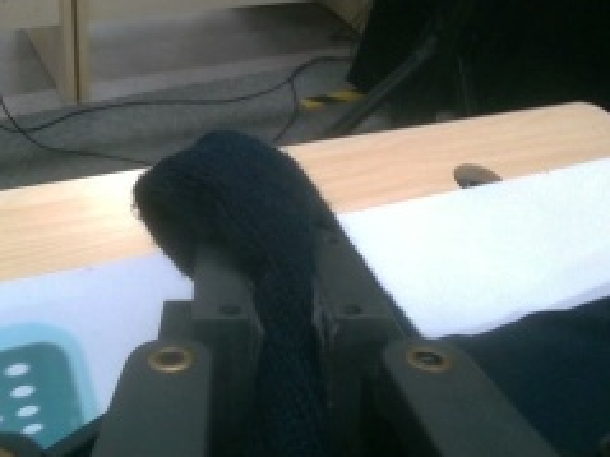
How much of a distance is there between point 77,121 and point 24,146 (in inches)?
6.76

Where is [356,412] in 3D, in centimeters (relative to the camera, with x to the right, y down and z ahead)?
(0.7, 2.7, 8.3)

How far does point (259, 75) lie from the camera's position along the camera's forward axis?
1.808 m

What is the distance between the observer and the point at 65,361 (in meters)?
0.191

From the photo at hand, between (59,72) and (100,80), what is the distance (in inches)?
5.91

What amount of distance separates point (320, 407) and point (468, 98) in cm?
157.8

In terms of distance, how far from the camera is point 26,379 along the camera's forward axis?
199 mm

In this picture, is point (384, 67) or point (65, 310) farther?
point (384, 67)

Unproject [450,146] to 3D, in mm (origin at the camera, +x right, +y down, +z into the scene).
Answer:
(133, -77, 551)

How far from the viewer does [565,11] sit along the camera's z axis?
4.496 feet

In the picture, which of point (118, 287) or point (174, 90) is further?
point (174, 90)

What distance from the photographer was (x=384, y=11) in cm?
151.1

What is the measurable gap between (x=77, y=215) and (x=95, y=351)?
0.413ft

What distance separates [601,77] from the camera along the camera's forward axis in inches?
52.77

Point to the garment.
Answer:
[248,202]

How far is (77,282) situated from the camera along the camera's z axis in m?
0.309

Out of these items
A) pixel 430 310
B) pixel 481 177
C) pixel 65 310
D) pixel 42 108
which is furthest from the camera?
pixel 42 108

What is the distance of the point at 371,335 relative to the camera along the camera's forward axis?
0.270 feet
